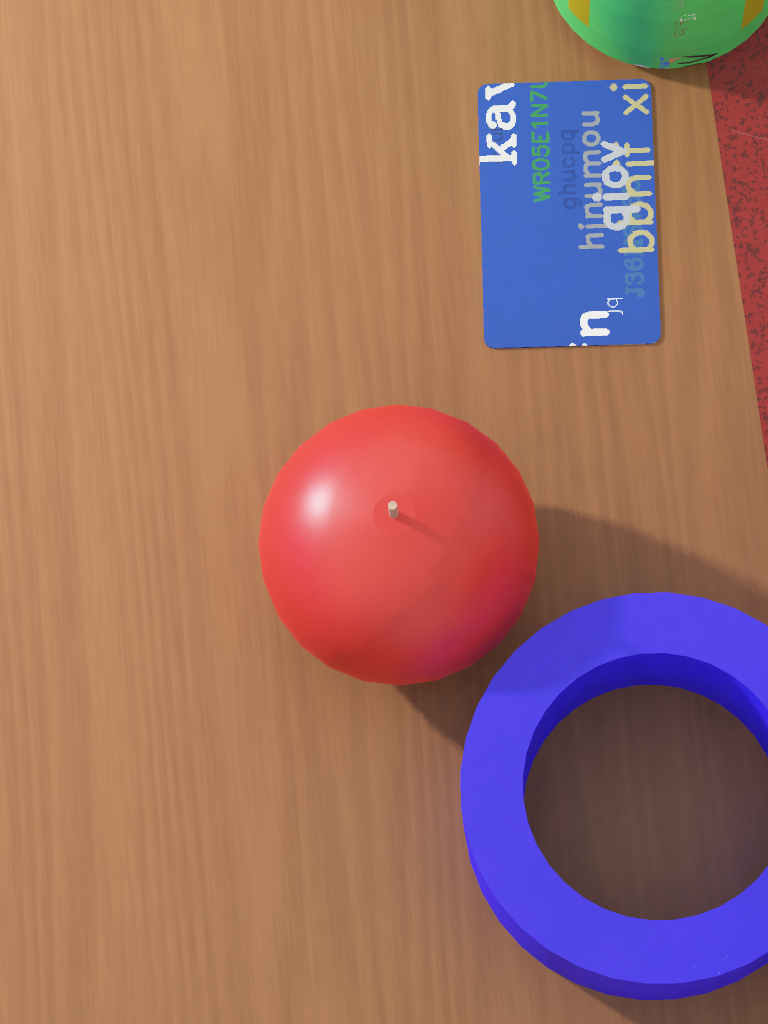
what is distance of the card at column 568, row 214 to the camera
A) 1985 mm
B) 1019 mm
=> B
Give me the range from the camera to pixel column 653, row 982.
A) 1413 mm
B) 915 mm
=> B
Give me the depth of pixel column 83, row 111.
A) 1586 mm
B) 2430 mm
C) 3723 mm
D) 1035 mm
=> D
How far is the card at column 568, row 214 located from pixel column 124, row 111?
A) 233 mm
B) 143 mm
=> B
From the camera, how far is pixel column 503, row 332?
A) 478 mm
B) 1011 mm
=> B
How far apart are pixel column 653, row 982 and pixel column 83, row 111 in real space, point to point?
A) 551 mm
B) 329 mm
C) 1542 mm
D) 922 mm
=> B
